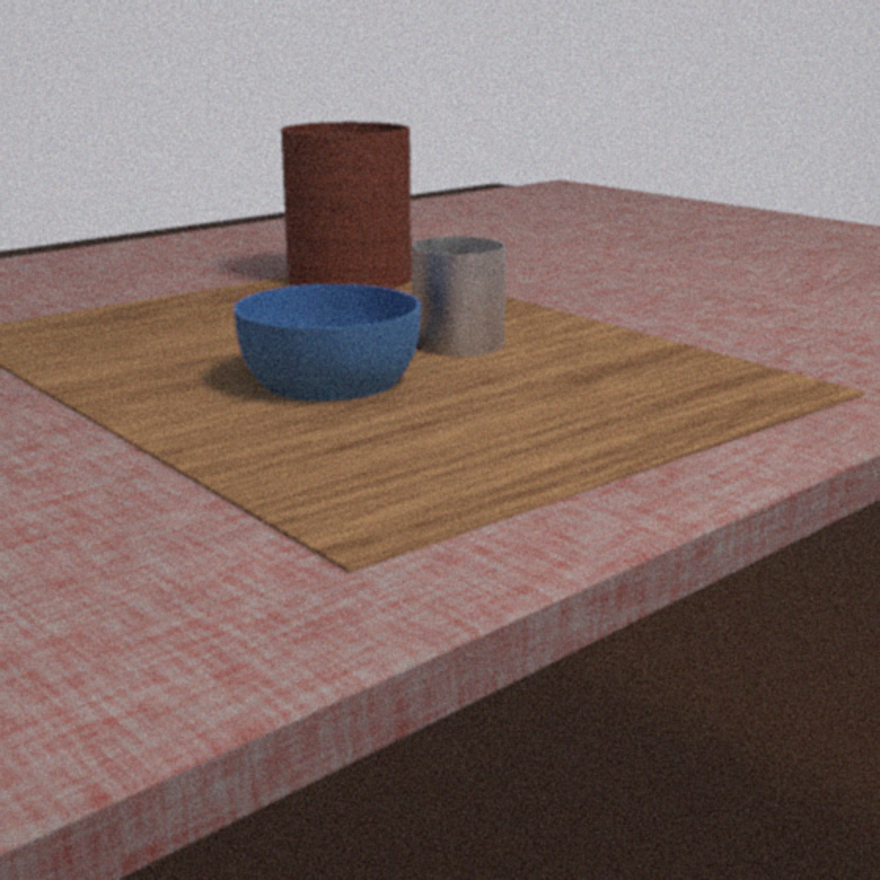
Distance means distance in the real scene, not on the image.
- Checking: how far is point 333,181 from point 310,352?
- 10.2 inches
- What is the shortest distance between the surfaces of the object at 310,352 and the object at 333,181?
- 6.2 inches
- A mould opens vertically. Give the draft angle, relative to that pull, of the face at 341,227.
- 0°
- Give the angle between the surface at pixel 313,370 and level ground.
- 75°
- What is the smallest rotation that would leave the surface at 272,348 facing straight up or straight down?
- 85°
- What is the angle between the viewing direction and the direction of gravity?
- 70°
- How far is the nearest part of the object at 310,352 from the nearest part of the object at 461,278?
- 1.0 inches
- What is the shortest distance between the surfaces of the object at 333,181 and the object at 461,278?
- 4.8 inches
